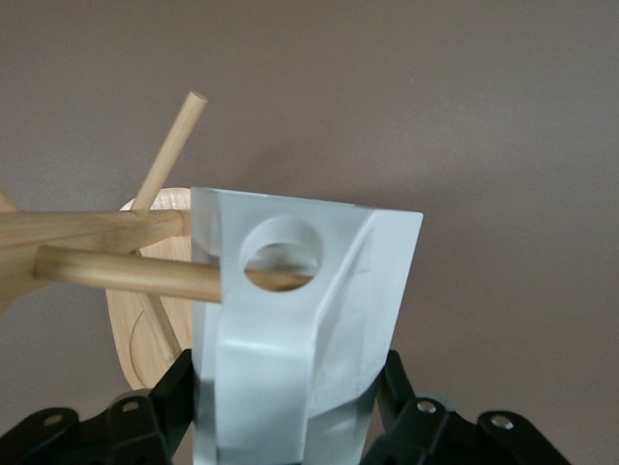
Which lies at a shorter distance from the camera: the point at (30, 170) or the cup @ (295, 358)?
the cup @ (295, 358)
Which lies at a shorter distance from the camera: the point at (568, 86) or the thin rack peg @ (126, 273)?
the thin rack peg @ (126, 273)
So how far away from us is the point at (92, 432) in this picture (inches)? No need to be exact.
Its depth is about 4 in.
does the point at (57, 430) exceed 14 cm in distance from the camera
No.
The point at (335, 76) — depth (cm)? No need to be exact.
The camera is 37 cm from the point at (335, 76).
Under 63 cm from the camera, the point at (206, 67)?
Yes.
